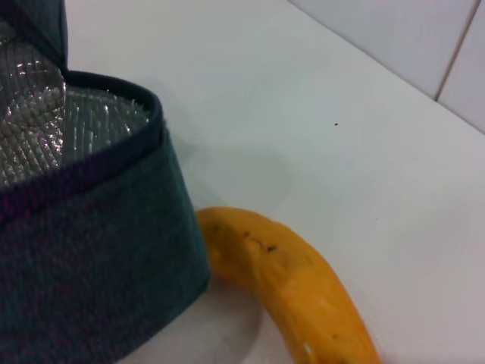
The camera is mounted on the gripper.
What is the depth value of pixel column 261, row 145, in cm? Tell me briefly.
In camera coordinates, pixel column 261, row 145 has a depth of 31.4 cm.
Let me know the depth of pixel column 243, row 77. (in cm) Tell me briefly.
Pixel column 243, row 77 has a depth from the camera of 36.3 cm.
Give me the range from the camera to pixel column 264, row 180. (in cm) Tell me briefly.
Pixel column 264, row 180 is at a depth of 29.2 cm.
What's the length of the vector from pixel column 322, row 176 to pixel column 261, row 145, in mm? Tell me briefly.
The estimated distance from pixel column 261, row 145 to pixel column 322, row 176 is 48 mm.
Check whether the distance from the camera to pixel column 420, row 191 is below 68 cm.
yes
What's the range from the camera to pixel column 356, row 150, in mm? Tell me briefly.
The z-distance from the camera to pixel column 356, row 150 is 318 mm.
